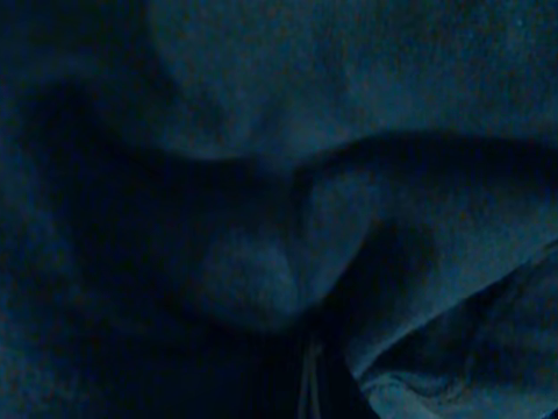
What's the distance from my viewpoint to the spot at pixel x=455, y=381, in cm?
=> about 9.1 centimeters
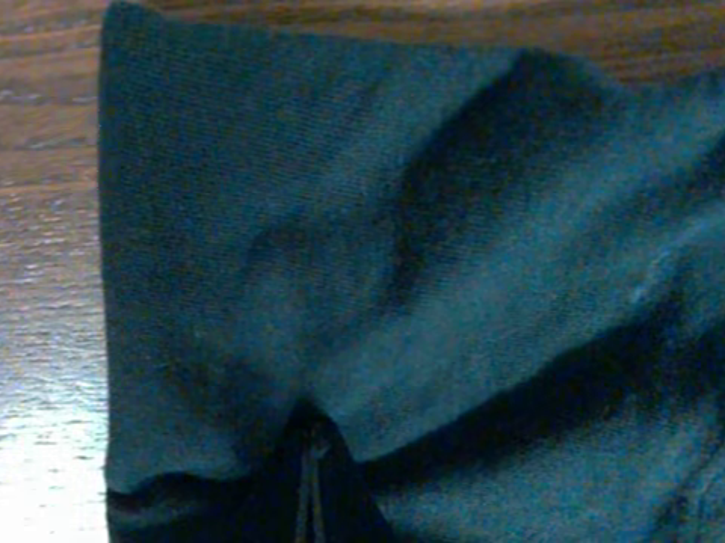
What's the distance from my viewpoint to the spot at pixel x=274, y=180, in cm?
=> about 8.5 centimeters
